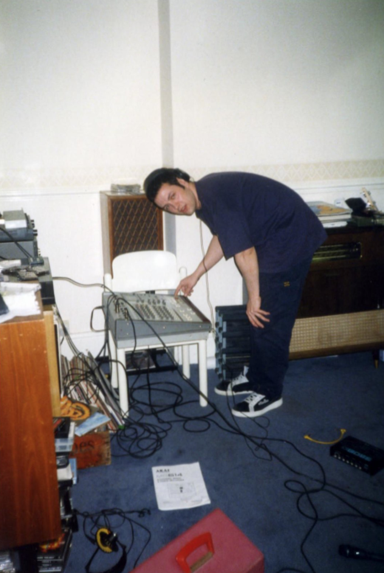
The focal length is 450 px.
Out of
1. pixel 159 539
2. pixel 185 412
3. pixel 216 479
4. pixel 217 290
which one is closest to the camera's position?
pixel 159 539

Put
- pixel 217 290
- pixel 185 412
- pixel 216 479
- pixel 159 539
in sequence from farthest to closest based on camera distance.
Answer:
pixel 217 290 → pixel 185 412 → pixel 216 479 → pixel 159 539

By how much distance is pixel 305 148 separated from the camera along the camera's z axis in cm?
285

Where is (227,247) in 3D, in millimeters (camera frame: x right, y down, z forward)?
(155, -171, 1965)

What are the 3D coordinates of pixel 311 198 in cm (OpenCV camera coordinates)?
(79, -58, 298)

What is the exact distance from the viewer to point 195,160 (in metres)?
2.64

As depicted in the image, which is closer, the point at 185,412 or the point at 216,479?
the point at 216,479

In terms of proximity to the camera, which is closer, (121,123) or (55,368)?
(55,368)

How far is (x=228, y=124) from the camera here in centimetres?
264

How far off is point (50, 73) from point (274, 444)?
7.74ft

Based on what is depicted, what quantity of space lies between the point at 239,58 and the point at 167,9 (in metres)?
0.47

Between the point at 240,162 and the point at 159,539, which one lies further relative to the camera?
the point at 240,162

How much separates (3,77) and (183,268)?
1469 mm

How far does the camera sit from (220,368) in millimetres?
2795

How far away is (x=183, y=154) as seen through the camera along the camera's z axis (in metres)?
2.62

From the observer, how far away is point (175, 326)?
7.14 feet

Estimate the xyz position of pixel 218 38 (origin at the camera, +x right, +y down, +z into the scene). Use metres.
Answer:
(0.15, -1.37, 2.50)

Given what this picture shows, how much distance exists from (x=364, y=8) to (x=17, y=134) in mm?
2203

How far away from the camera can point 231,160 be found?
2.70 m

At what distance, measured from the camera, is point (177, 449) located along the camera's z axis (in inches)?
83.4

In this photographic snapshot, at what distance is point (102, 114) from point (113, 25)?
1.64ft

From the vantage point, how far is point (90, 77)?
2.67m

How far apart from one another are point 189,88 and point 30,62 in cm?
92
